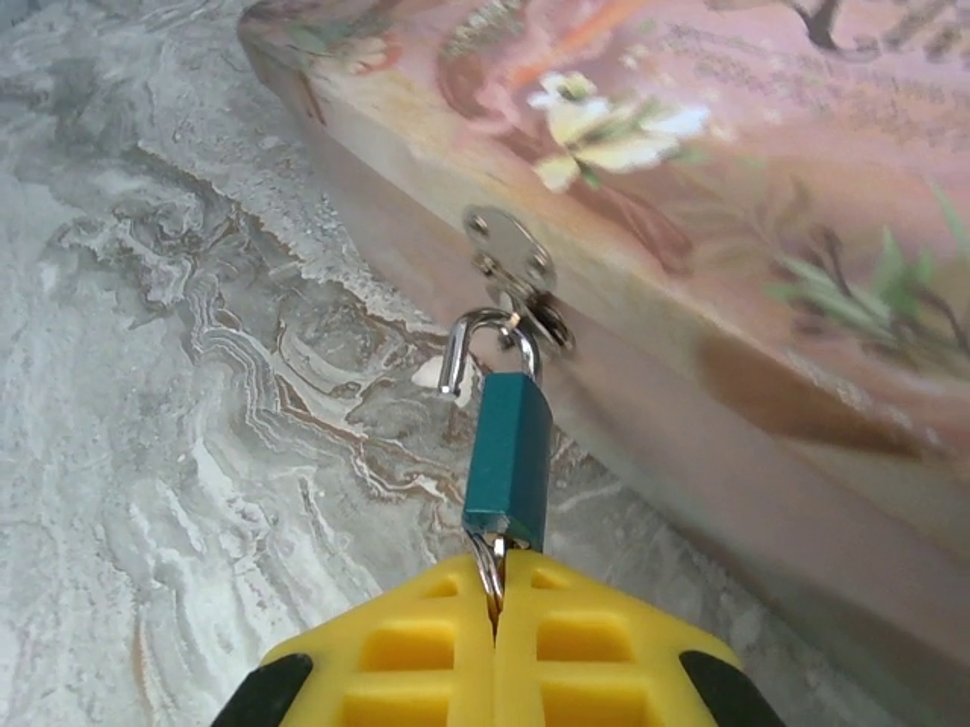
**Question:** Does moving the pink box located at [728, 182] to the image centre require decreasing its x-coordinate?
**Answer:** yes

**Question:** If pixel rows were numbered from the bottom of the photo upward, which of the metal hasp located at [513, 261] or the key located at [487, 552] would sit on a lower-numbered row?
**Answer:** the key

